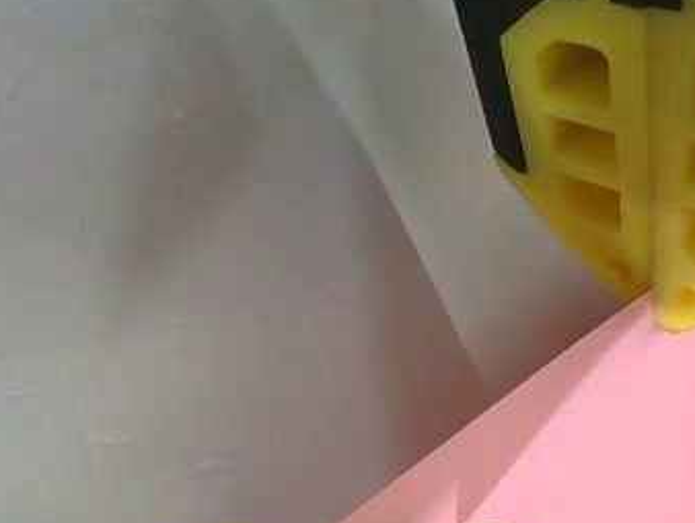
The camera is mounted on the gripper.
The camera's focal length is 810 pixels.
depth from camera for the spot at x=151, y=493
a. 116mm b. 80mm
a.
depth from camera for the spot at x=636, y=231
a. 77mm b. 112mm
b.
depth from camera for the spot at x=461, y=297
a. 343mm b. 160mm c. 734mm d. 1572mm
b.
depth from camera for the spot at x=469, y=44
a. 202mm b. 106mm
b.
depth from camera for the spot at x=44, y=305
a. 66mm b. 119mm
b.
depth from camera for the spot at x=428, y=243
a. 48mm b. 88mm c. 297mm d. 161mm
d.
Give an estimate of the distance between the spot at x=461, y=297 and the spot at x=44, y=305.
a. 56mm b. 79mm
b.
